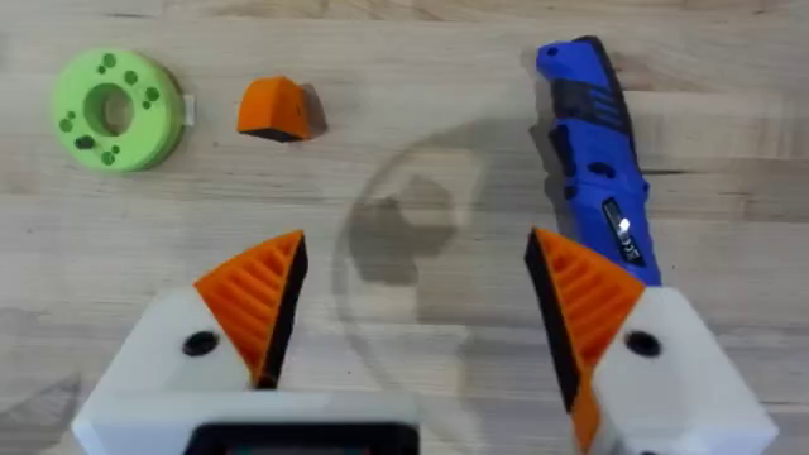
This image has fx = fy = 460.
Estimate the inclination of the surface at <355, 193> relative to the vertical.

About 90°

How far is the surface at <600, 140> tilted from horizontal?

About 7°

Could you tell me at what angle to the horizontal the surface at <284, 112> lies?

About 88°

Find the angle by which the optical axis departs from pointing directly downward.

About 7°

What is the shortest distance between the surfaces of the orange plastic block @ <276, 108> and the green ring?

About 0.079 m

